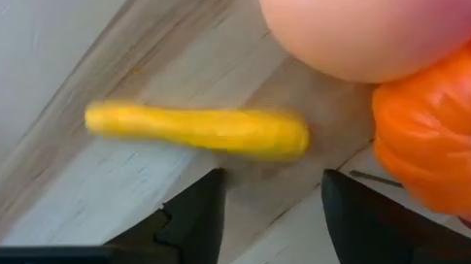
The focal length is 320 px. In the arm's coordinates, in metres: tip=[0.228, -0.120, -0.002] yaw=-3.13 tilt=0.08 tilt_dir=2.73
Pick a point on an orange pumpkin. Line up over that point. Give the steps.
Orange pumpkin: pixel (466, 148)
Going straight down, the gripper lands at: (274, 182)
Gap right in the picture ≈ 0.033 m
Gap up in the picture ≈ 0.030 m
Picture right, in the arm's axes = (cos(yaw), sin(yaw)) = (cos(-3.13), sin(-3.13)) = (-1.000, -0.012)
Picture up, in the arm's axes = (-sin(yaw), cos(yaw)) = (0.012, -1.000)
Move = gap right * picture right + gap up * picture up = 0.033 * (-1.000, -0.012) + 0.030 * (0.012, -1.000) = (-0.033, -0.030) m
Goal = tip + move = (0.228, -0.120) + (-0.033, -0.030) = (0.195, -0.150) m
Distance to move = sqrt((-0.033)^2 + (-0.030)^2) = 0.045 m
Lined up already (within 0.02 m)? 0.045 >= 0.02, so no
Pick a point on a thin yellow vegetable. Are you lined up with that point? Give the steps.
Thin yellow vegetable: pixel (196, 131)
Going straight down, the gripper lands at: (274, 182)
Gap right in the picture ≈ -0.026 m
Gap up in the picture ≈ 0.022 m
Picture right, in the arm's axes = (cos(yaw), sin(yaw)) = (cos(-3.13), sin(-3.13)) = (-1.000, -0.012)
Picture up, in the arm's axes = (-sin(yaw), cos(yaw)) = (0.012, -1.000)
Move = gap right * picture right + gap up * picture up = -0.026 * (-1.000, -0.012) + 0.022 * (0.012, -1.000) = (0.026, -0.022) m
Goal = tip + move = (0.228, -0.120) + (0.026, -0.022) = (0.254, -0.142) m
Distance to move = sqrt(0.026^2 + (-0.022)^2) = 0.034 m
Lined up (within 0.02 m)? 0.034 >= 0.02, so no
